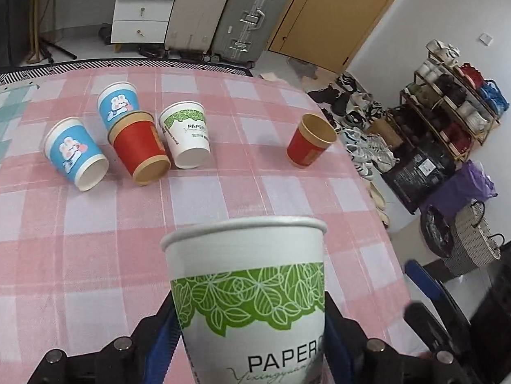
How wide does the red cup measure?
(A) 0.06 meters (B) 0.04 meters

A

